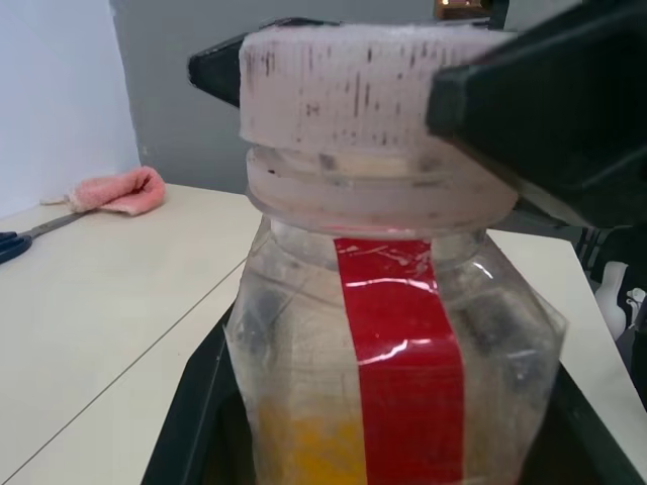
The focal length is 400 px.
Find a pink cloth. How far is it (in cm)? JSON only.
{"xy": [116, 192], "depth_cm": 59.2}
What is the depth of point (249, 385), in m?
0.060
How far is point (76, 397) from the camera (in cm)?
28.5
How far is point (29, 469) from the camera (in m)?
0.239
